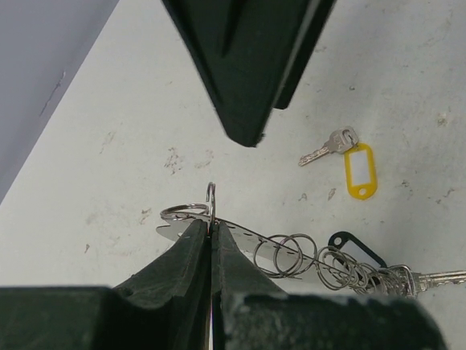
Q1. From the camera's view, to which side is the gripper displaced from the yellow tag at [358, 157], right or left?
(A) right
(B) left
A1. B

Q2. From the camera's view, which way, right or left, would the silver key at [419, 282] need to slide to meet the gripper?
(A) left
(B) right
A2. A

